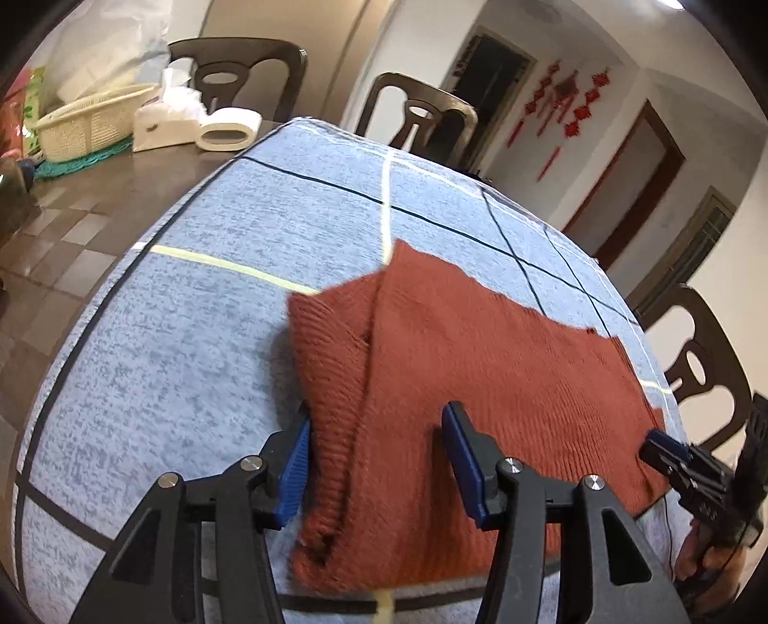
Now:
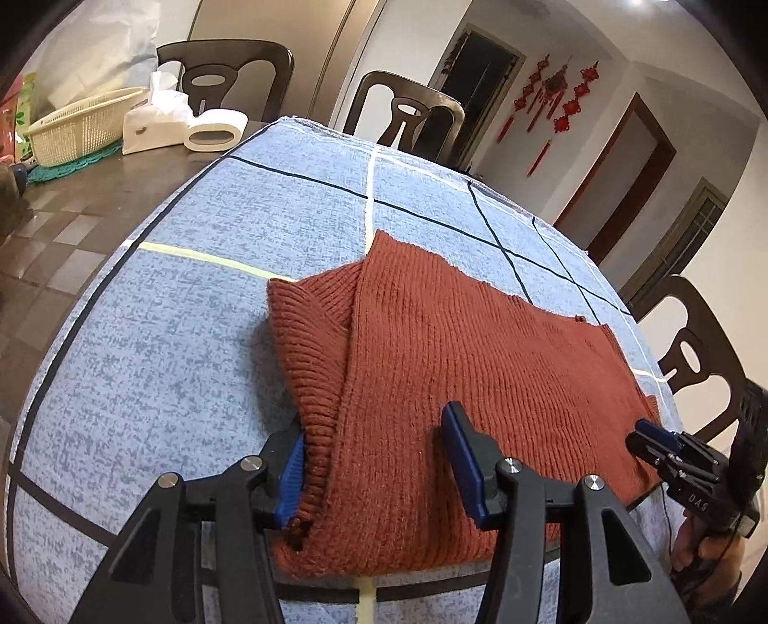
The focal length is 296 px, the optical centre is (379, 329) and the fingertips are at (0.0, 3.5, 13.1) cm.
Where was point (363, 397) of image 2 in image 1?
[383, 416]
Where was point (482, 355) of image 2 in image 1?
[499, 369]
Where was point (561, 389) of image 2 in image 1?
[573, 402]
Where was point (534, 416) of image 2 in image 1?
[547, 431]
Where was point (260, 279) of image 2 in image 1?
[278, 288]
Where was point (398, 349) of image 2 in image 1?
[418, 365]
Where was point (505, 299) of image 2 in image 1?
[521, 311]
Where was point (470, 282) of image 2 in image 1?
[487, 293]
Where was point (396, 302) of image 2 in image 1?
[416, 316]
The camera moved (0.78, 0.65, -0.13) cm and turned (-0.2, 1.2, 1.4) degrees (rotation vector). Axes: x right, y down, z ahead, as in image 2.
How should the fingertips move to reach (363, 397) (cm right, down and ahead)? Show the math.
In image 1: (383, 416)
Lens distortion: small
With the camera's turn undone = (383, 416) rotated by (0.2, -1.2, -1.4) degrees = (379, 415)
Parallax in y = 415 − 397 = 18 px
Pixels from centre = 415 − 329 = 86 px
Depth = (focal length × move down − pixels from centre × move ahead) ÷ parallax = (296 × 0.65 − 86 × (-0.13)) ÷ 18 = (192.4 − (-11.18)) ÷ 18 = 203.58 ÷ 18 = 11.3 cm
Right of the camera = (x − centre x) × depth ÷ focal length = (363 − 379) × 11.3 ÷ 296 = -0.6 cm
Down from the camera = (y − centre y) × depth ÷ focal length = (397 − 329) × 11.3 ÷ 296 = 2.6 cm
Offset = (right, down, depth) − fingertips = (-0.6, 2.6, 11.3) − (0.0, 3.5, 13.1) = (-0.6, -0.9, -1.8) cm
Is that point where the fingertips would close? maybe
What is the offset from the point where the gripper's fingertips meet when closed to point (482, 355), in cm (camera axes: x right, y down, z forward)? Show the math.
In image 1: (499, 369)
Lens distortion: too large to triangulate
Depth ≈ 16.4 cm
Right of the camera ≈ 6.0 cm
Down from the camera ≈ 1.5 cm
Offset = (right, down, depth) − fingertips = (6.0, 1.5, 16.4) − (0.0, 3.5, 13.1) = (6.0, -2.0, 3.3) cm
Is that point where the fingertips would close? no
